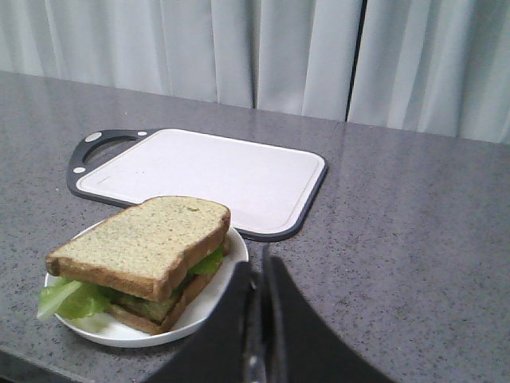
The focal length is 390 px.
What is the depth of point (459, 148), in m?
0.685
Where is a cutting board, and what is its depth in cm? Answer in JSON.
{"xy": [268, 183], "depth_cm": 54.2}
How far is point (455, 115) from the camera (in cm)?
71.2
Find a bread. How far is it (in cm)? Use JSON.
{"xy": [169, 231], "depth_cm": 34.2}
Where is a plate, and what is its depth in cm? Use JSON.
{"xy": [101, 329], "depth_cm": 32.4}
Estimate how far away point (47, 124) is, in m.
0.728
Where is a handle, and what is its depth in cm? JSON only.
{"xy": [78, 167], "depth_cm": 56.6}
